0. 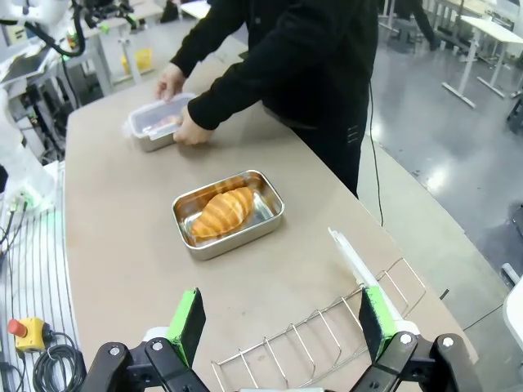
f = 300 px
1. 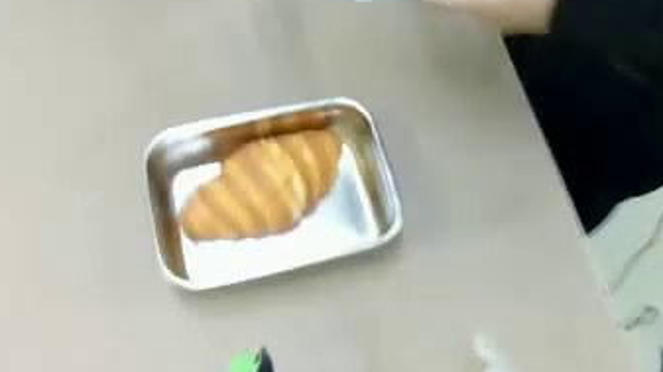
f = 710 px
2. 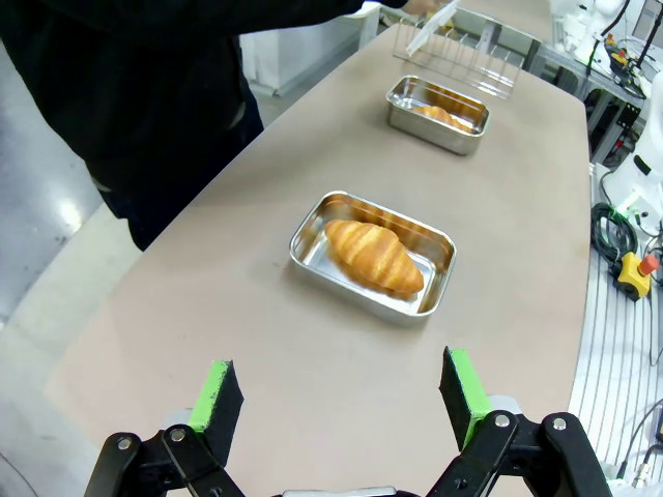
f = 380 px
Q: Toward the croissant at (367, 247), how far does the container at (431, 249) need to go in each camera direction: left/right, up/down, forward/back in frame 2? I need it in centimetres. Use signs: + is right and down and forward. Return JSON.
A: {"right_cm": -8.6, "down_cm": -0.1, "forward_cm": -2.1}
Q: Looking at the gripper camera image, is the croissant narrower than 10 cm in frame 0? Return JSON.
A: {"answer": true}
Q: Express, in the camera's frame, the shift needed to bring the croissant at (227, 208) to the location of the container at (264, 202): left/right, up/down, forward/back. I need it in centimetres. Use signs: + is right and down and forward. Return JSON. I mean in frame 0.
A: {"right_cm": 6.6, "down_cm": -1.2, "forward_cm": 5.7}
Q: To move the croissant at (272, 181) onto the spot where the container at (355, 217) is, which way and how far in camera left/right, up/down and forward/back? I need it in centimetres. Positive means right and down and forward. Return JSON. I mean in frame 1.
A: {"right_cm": 6.0, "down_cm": 3.1, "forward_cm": 4.4}
